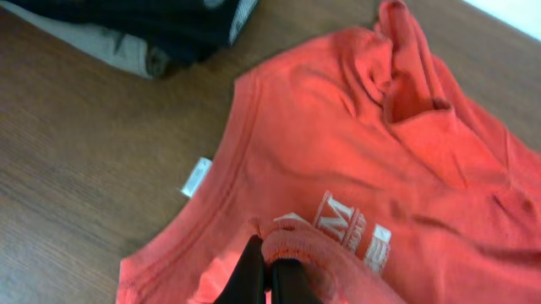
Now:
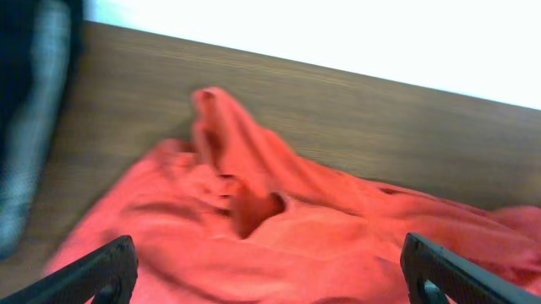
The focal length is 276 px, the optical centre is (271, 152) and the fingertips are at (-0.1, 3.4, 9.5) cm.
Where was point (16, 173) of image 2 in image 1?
[243, 3]
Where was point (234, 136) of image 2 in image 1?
[414, 40]
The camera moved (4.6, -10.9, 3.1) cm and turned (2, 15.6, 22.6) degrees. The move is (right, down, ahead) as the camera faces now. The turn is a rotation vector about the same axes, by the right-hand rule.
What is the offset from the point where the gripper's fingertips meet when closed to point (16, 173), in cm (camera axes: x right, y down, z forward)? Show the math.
Match in image 1: (243, 3)
Lens distortion: small
Without the rotation = (243, 3) rotated by (-2, -15.6, -22.6) degrees = (106, 40)
Parallax in y = 40 - 173 = -133 px
Pixels from centre = 40 - 152 = -112 px
Depth = (focal length * move down - pixels from centre * move ahead) / parallax = (276 * (-10.9) - (-112) * 3.1) / (-133) = (-3008.4 - (-347.2)) / (-133) = -2661.2 / (-133) = 20.0 cm
Right of the camera: about -18.8 cm
Down from the camera: about 1.5 cm
Offset = (right, down, depth) - fingertips = (-18.8, 1.5, 20.0) - (-0.1, 3.4, 9.5) = (-18.7, -1.9, 10.5) cm
Would the fingertips close on that exact spot? no
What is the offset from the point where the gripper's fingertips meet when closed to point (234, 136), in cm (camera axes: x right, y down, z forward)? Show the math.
Match in image 1: (414, 40)
Lens distortion: small
Without the rotation = (414, 40) rotated by (-2, -15.6, -22.6) degrees = (283, 30)
Parallax in y = 30 - 136 = -106 px
Pixels from centre = 30 - 152 = -122 px
Depth = (focal length * move down - pixels from centre * move ahead) / parallax = (276 * (-10.9) - (-122) * 3.1) / (-106) = (-3008.4 - (-378.2)) / (-106) = -2630.2 / (-106) = 24.8 cm
Right of the camera = (x - centre x) * depth / focal length = (234 - 271) * 24.8 / 276 = -3.3 cm
Down from the camera = (y - centre y) * depth / focal length = (136 - 152) * 24.8 / 276 = -1.4 cm
Offset = (right, down, depth) - fingertips = (-3.3, -1.4, 24.8) - (-0.1, 3.4, 9.5) = (-3.2, -4.8, 15.3) cm
Would the fingertips close on that exact spot? no
